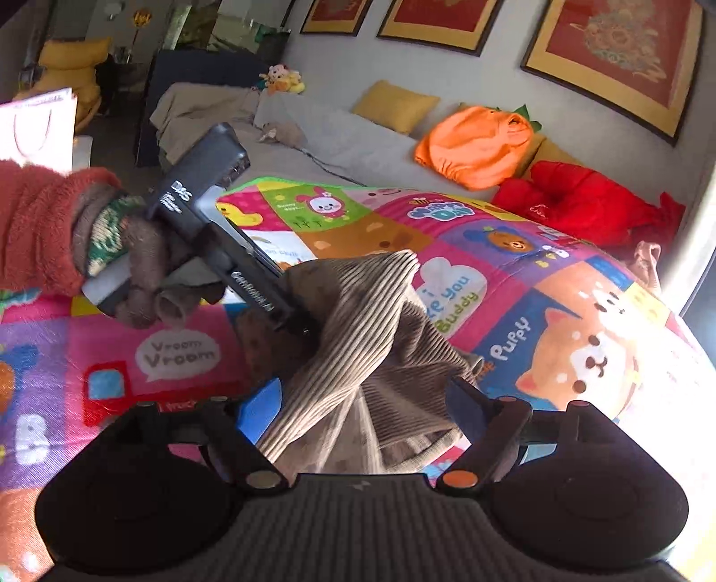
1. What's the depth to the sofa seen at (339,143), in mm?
approximately 1503 mm
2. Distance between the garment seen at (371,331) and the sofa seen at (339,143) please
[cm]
approximately 156.3 cm
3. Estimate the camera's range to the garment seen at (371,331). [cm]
approximately 15.0 cm
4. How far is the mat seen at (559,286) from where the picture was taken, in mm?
approximately 419 mm
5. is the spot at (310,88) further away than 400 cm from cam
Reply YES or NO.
NO
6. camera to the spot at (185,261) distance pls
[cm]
approximately 22.5 cm
